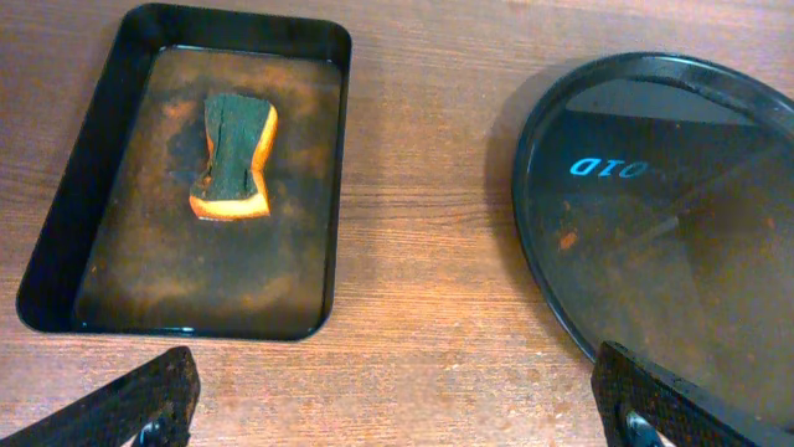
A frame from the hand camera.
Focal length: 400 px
Tell me the sideways offset of the green-and-orange sponge relative to the end effector. Use mm. Answer in JSON. Use signs: + is right.
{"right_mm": -121}
Along the line the hand is pointing, how far ahead of the fingertips does the green-and-orange sponge lie in mm? Answer in JSON.
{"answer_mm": 220}
